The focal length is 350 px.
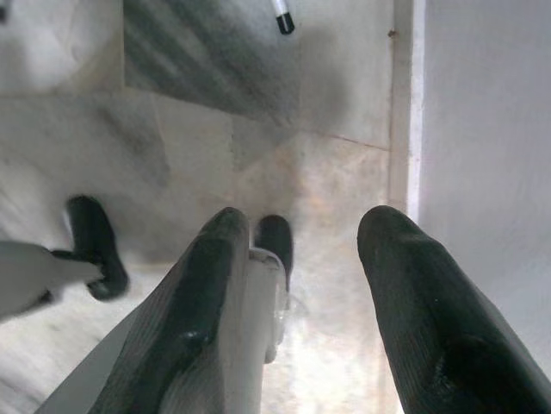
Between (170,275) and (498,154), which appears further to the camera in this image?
(498,154)

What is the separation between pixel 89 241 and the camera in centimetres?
60.6

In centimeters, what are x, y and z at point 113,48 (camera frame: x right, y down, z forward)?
(-29.2, -28.2, 63.0)

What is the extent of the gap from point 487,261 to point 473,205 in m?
0.068

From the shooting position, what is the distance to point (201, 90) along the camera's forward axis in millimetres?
636

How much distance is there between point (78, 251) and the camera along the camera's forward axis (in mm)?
594

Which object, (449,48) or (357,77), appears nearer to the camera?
(449,48)

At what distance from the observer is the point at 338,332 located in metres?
0.661

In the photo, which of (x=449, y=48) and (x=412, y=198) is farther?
(x=412, y=198)

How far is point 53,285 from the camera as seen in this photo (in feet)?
1.499

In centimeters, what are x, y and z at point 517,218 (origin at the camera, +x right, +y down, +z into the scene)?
(24.8, 1.4, 35.5)

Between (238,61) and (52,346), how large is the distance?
0.638 meters

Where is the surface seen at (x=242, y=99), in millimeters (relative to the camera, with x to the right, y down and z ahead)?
(-59, -192, 638)

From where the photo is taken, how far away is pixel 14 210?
64.3cm

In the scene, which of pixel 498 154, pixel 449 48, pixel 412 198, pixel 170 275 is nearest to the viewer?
pixel 170 275

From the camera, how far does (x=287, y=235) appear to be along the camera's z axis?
0.643 m

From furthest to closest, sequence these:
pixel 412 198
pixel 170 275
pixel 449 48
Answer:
pixel 412 198
pixel 449 48
pixel 170 275

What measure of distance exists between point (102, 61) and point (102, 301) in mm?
430

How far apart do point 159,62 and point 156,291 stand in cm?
65.6

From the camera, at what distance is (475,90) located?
413mm

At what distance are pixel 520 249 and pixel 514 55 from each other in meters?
0.195

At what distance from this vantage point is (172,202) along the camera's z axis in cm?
64.7

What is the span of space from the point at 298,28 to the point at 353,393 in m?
0.690
